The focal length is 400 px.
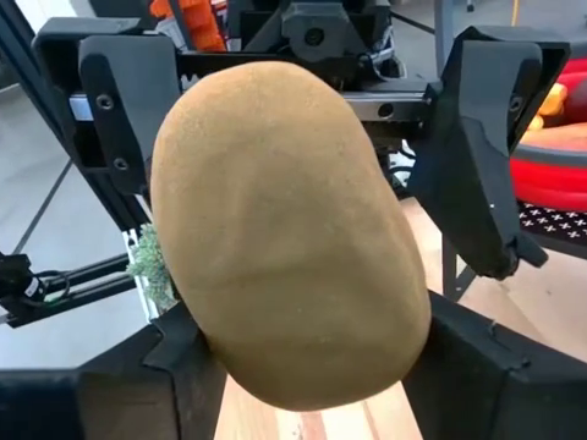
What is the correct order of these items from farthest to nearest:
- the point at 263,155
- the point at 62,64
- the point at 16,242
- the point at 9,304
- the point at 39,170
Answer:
the point at 39,170
the point at 16,242
the point at 9,304
the point at 62,64
the point at 263,155

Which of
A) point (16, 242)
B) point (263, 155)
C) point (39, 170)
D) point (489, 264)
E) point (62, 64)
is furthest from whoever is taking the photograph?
point (39, 170)

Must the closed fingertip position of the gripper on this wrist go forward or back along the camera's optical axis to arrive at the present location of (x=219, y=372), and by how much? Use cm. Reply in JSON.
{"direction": "back", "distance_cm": 2.5}

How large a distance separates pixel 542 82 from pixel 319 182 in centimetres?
12.2

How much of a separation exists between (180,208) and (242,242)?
0.012 meters

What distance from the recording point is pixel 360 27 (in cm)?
14.7

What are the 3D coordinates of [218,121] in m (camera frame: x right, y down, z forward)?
(-0.012, -0.016, 0.063)

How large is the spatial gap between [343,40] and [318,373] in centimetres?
11.5

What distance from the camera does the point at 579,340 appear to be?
1.297 feet

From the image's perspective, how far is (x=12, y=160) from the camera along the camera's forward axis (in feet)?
12.449

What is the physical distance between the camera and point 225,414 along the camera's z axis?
42.3 cm

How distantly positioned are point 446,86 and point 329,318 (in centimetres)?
10.1

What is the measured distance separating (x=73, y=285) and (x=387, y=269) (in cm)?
70.2

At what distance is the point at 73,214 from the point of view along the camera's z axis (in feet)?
8.770

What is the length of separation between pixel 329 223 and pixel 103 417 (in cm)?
4.1

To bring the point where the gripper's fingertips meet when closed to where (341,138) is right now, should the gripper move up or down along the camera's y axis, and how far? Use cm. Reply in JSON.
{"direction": "up", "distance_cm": 3.3}

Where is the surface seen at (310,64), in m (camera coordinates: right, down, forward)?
(0.006, -0.056, 0.143)

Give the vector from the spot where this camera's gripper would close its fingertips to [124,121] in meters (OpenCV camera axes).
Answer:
(-0.057, -0.051, 0.012)

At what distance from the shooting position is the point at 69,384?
33 mm

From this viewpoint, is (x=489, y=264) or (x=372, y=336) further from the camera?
(x=489, y=264)

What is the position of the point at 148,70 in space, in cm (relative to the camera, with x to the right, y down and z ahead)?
(-4.3, -4.4, 11.4)

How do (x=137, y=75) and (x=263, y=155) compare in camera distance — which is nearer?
(x=263, y=155)

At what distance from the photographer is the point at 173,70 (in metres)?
0.116

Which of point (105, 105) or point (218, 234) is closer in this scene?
point (218, 234)

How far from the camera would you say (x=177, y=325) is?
7.2 centimetres

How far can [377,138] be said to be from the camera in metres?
0.164

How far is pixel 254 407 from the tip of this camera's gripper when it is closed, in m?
0.365
